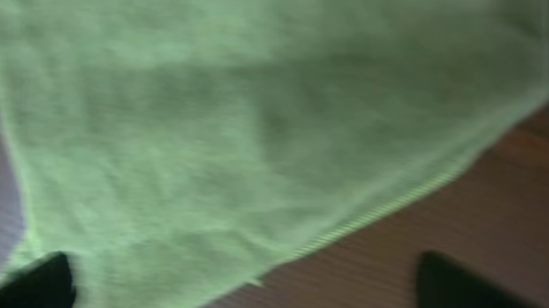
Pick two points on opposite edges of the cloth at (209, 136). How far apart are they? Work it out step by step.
Actual span ≈ 29.0 cm
Edge pixels: (10, 158), (547, 100)
Span in the image = √((547 − 10)² + (158 − 100)²) = 540 px
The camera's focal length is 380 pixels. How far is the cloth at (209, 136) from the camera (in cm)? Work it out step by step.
Distance from the camera = focal length × actual span ÷ span in the image = 380 × 29.0 ÷ 540 = 20.4 cm
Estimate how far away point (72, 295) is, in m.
0.091
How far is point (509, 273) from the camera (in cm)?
20.7
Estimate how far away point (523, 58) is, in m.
0.189
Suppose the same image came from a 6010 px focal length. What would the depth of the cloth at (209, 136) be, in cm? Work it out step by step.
Distance from the camera = focal length × actual span ÷ span in the image = 6010 × 29.0 ÷ 540 = 322.8 cm
